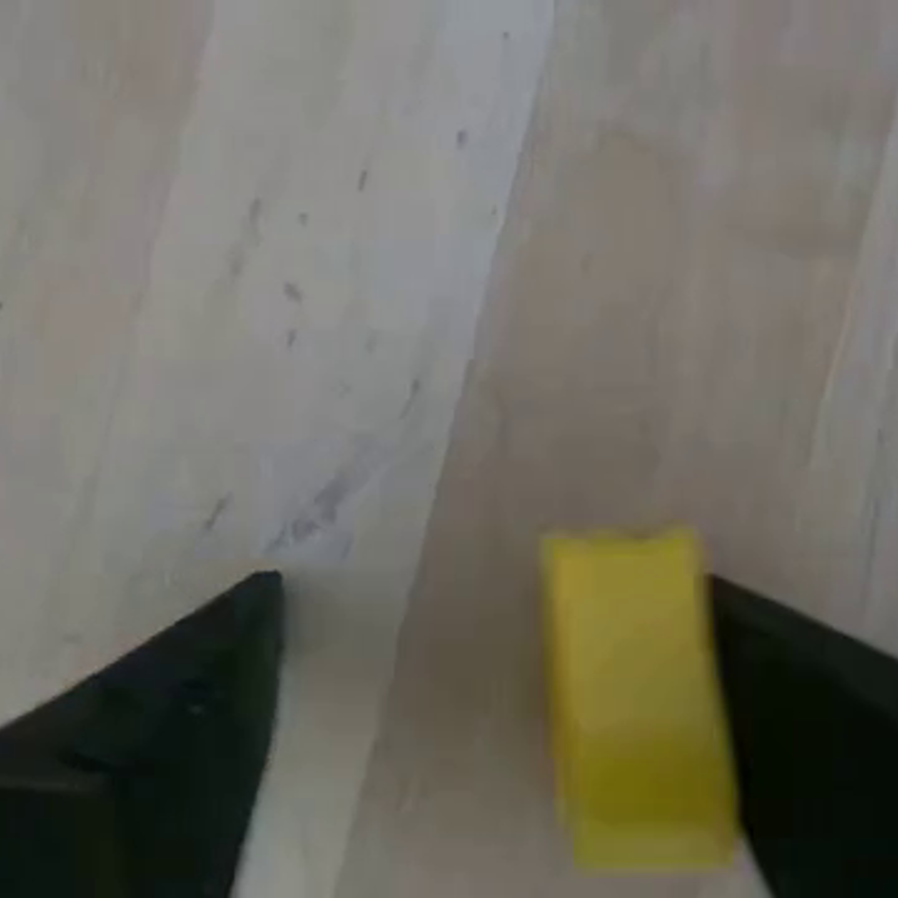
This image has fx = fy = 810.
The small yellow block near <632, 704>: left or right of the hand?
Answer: right
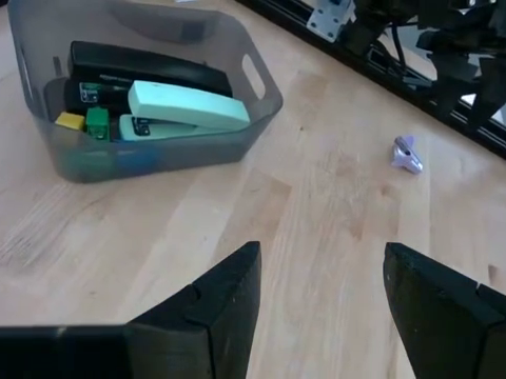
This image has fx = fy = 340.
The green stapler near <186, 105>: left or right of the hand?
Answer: left
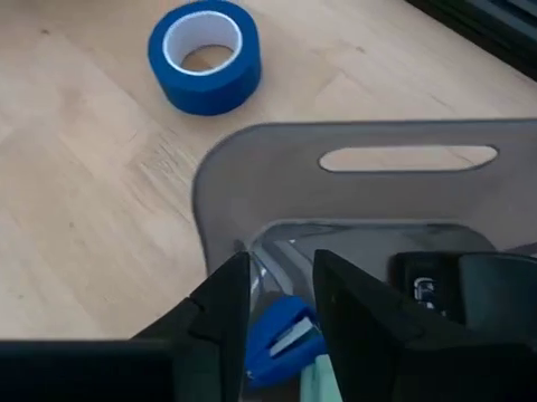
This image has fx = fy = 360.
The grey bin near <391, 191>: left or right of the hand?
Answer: right
